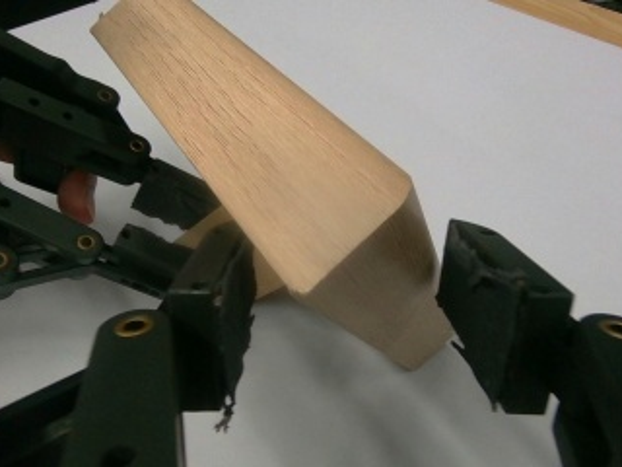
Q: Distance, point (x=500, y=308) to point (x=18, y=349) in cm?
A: Approximately 20.4 cm.
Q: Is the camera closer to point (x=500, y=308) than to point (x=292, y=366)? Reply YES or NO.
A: YES
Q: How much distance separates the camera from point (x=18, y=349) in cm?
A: About 18.7 cm from the camera.
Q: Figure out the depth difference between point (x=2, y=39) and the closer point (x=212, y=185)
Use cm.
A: Point (x=2, y=39) is farther by 5.2 cm.
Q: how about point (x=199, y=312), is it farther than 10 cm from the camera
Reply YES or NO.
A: NO
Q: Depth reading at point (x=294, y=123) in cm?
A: 8.6 cm or so.
